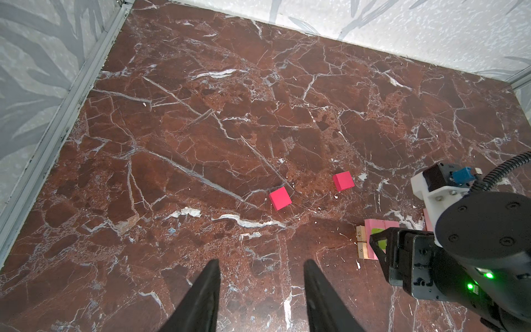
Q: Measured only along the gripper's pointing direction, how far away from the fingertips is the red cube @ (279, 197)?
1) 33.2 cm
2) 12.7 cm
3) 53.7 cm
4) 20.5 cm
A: 4
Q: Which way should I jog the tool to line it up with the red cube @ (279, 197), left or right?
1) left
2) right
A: 2
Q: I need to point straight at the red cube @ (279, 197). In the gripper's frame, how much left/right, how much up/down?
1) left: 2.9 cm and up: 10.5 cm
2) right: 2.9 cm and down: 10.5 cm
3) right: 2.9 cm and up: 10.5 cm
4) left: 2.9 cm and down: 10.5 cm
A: 2
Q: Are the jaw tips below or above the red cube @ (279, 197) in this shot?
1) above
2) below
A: 2
